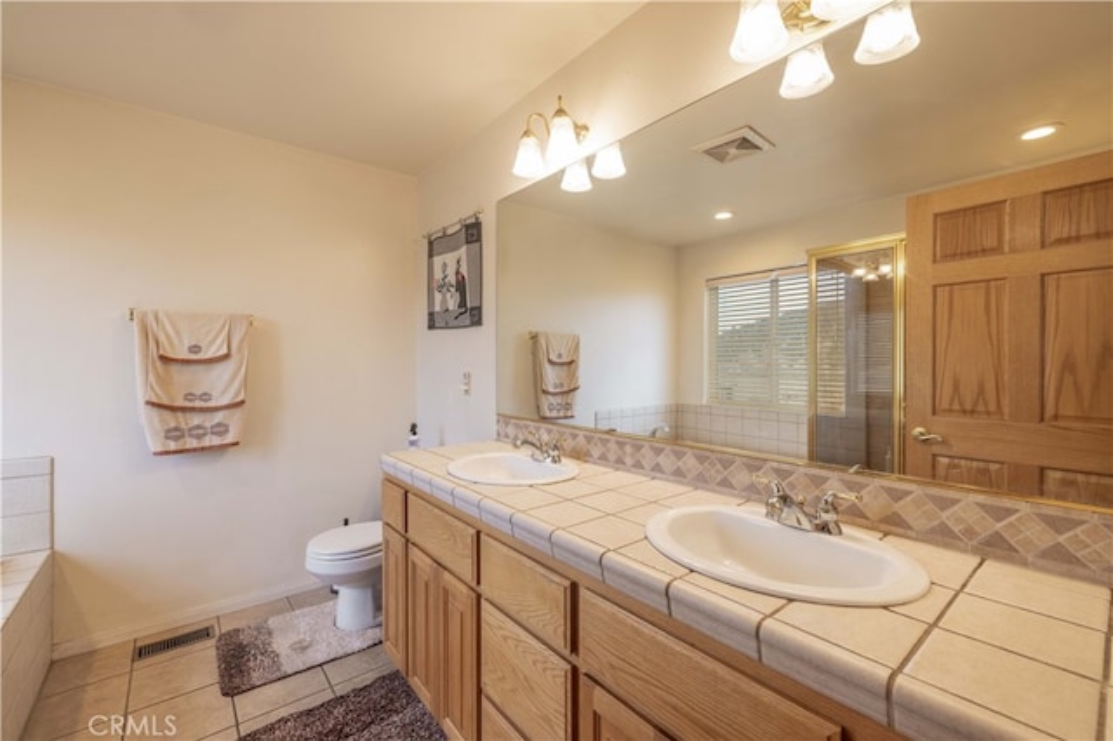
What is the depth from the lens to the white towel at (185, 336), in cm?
212.9
